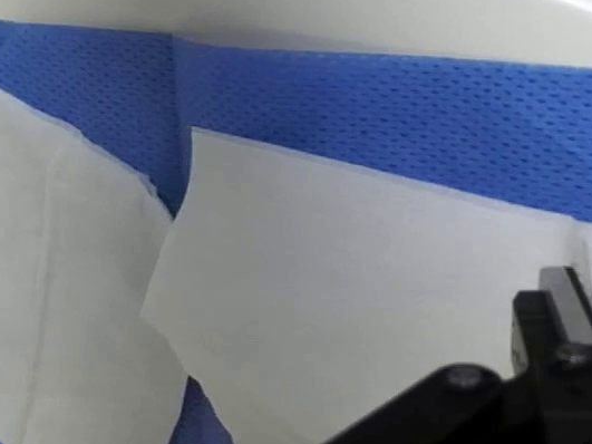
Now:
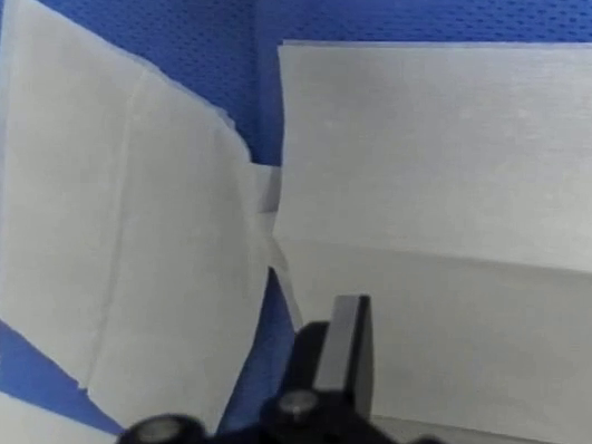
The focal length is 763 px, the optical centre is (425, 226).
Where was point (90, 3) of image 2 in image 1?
[11, 66]
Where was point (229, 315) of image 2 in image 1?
[157, 382]
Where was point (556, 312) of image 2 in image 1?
hidden
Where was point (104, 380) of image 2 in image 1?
out of view
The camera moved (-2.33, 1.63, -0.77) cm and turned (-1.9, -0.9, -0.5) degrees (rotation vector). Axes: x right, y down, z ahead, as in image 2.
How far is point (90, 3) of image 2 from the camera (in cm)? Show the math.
In image 1: (11, 66)
Lens distortion: small
Corrected for the turn = (11, 66) rotated by (1.9, 0.9, 0.5) degrees = (25, 37)
Shift in x = 25 - 90 = -65 px
Pixels from centre = 25 - 425 = -400 px
Depth = (focal length · move right - pixels from centre · move ahead) / shift = (763 · (-2.33) - (-400) · (-0.77)) / (-65) = (-1777.79 - 308) / (-65) = -2085.79 / (-65) = 32.1 cm
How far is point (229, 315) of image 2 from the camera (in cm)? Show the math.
In image 1: (157, 382)
Lens distortion: small
Corrected for the turn = (157, 382) rotated by (1.9, 0.9, 0.5) degrees = (171, 353)
Shift in x = 171 - 229 = -58 px
Pixels from centre = 171 - 425 = -254 px
Depth = (focal length · move right - pixels from centre · move ahead) / shift = (763 · (-2.33) - (-254) · (-0.77)) / (-58) = (-1777.79 - 195.58) / (-58) = -1973.37 / (-58) = 34.0 cm
